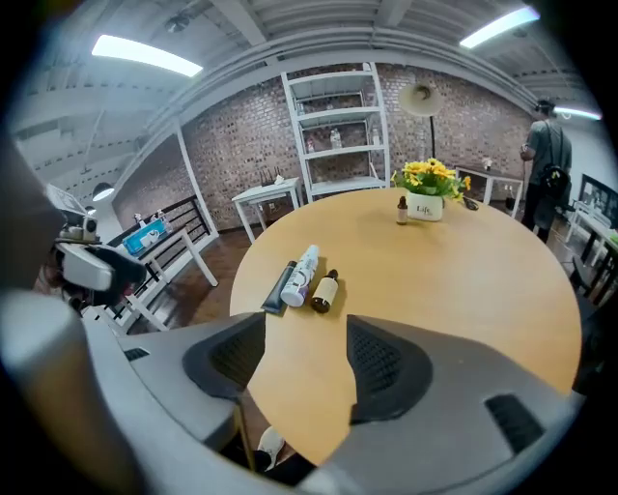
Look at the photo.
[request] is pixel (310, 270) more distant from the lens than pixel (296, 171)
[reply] No.
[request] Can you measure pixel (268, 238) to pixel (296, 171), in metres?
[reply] roughly 2.01 meters
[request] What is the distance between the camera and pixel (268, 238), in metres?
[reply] The depth is 0.49 meters.
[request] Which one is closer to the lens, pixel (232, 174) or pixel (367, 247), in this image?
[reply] pixel (367, 247)
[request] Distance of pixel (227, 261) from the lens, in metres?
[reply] Pixel (227, 261) sits about 1.94 meters away.
